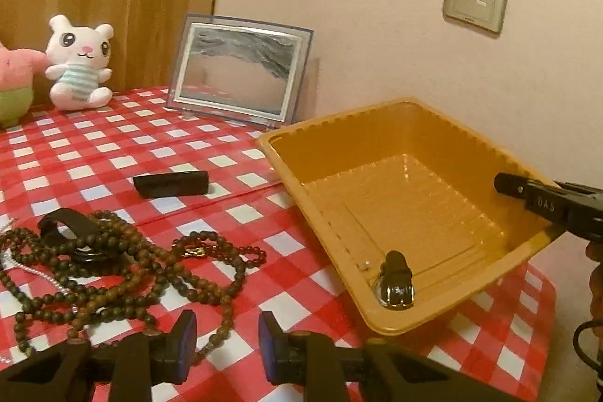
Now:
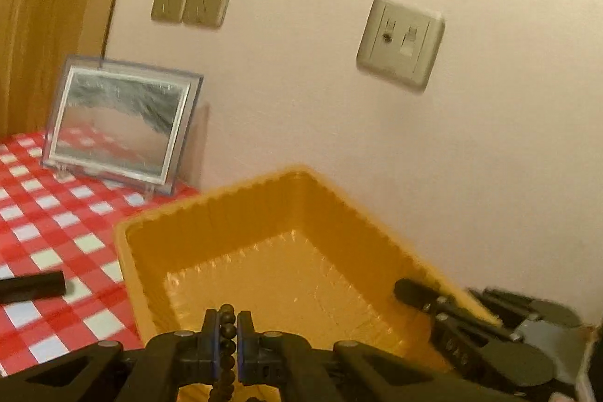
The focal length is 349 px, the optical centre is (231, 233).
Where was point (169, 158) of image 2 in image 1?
[288, 99]
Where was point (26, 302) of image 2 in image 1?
[170, 197]
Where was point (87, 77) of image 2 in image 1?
[207, 30]
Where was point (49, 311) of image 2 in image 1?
[193, 203]
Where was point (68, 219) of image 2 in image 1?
[200, 144]
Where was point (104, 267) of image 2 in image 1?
[239, 177]
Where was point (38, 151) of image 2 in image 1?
[159, 100]
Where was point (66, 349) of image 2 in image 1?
[212, 229]
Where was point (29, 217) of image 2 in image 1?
[163, 142]
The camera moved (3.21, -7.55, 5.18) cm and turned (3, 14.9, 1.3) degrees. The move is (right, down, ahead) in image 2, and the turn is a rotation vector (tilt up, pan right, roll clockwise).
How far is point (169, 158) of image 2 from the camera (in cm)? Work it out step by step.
Match in image 1: (288, 99)
Lens distortion: too large to triangulate
Depth ≈ 45.2 cm
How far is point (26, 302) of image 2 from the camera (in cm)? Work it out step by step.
Match in image 1: (170, 197)
Lens distortion: too large to triangulate
Depth ≈ 25.9 cm
